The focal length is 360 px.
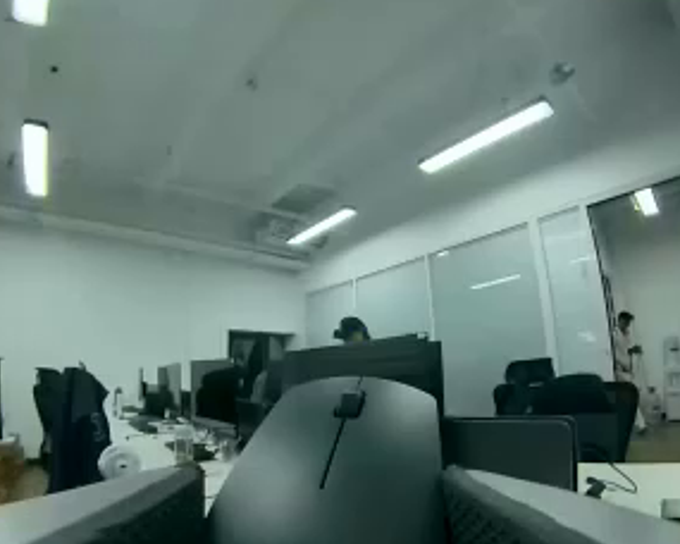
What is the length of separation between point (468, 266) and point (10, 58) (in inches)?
213.04

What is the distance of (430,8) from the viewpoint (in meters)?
2.807

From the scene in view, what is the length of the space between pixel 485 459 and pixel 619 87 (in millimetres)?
4288

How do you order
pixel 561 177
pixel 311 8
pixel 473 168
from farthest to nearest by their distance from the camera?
pixel 473 168
pixel 561 177
pixel 311 8

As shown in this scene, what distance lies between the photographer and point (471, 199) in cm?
447.0

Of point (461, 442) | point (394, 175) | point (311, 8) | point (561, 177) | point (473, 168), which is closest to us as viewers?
point (461, 442)

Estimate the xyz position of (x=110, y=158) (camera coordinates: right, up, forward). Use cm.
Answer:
(-301.3, 154.3, 420.3)

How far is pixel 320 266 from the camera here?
6.638 m

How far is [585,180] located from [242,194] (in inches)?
189.75

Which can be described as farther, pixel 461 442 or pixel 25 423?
pixel 25 423

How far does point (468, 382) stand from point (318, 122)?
141.69 inches

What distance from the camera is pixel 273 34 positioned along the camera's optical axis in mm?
2898

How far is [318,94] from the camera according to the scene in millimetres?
3805

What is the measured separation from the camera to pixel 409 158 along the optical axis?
514.4 cm

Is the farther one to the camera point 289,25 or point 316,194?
point 316,194

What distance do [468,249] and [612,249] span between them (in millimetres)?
1638

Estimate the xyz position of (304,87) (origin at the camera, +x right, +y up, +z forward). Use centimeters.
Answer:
(-36.7, 199.8, 368.0)

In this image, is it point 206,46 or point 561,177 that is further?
point 561,177

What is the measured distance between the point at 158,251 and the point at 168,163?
169.3 cm

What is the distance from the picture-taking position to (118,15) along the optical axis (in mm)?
2379

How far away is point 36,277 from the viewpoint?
13.964ft

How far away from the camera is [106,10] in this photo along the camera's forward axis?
90.84 inches

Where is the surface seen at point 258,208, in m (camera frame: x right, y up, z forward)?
(-1.257, 0.994, 5.528)
